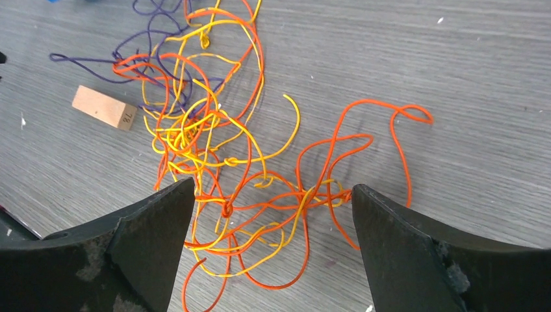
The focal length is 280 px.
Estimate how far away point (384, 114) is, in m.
0.19
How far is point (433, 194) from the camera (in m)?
0.17
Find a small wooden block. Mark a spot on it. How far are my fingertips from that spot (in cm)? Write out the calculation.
Where the fingertips would meet: at (271, 188), depth ≈ 14.9 cm
Small wooden block: at (114, 112), depth ≈ 26.3 cm
Forward = object depth - fingertip depth = 26.3 - 14.9 = 11.4 cm
Right of the fingertips ≈ -15.1 cm
Down from the fingertips ≈ -5.9 cm
Straight-line distance = sqrt(forward^2 + right^2 + down^2) = sqrt(11.4^2 + (-15.1)^2 + (-5.9)^2) = 19.8 cm
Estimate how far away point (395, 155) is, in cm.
18.3
